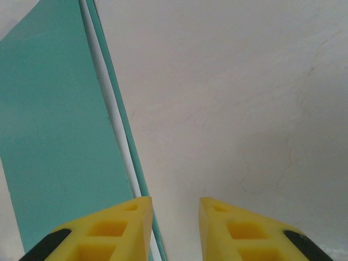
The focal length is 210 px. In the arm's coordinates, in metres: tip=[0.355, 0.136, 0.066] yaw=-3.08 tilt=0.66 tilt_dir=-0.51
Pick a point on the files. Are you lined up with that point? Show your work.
Files: pixel (117, 136)
Spot straight below the gripper: (219, 175)
Gap right in the picture ~ -0.092 m
Gap up in the picture ~ 0.017 m
Picture right, in the arm's axes = (cos(yaw), sin(yaw)) = (cos(-3.08), sin(-3.08)) = (-0.998, -0.062)
Picture up, in the arm's axes = (-sin(yaw), cos(yaw)) = (0.062, -0.998)
Move = gap right * picture right + gap up * picture up = -0.092 * (-0.998, -0.062) + 0.017 * (0.062, -0.998) = (0.093, -0.011) m
Goal = tip + move = (0.355, 0.136) + (0.093, -0.011) = (0.448, 0.125) m
Length of the move = sqrt(0.093**2 + (-0.011)**2) = 0.094 m
Lined up (within 0.02 m)? 0.094 >= 0.02, so no
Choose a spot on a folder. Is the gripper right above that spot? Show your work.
Folder: pixel (54, 125)
Spot straight below the gripper: (219, 175)
Gap right in the picture ~ -0.193 m
Gap up in the picture ~ 0.020 m
Picture right, in the arm's axes = (cos(yaw), sin(yaw)) = (cos(-3.08), sin(-3.08)) = (-0.998, -0.062)
Picture up, in the arm's axes = (-sin(yaw), cos(yaw)) = (0.062, -0.998)
Move = gap right * picture right + gap up * picture up = -0.193 * (-0.998, -0.062) + 0.020 * (0.062, -0.998) = (0.194, -0.008) m
Goal = tip + move = (0.355, 0.136) + (0.194, -0.008) = (0.549, 0.128) m
Length of the move = sqrt(0.194**2 + (-0.008)**2) = 0.194 m
Lined up (within 0.02 m)? 0.194 >= 0.02, so no
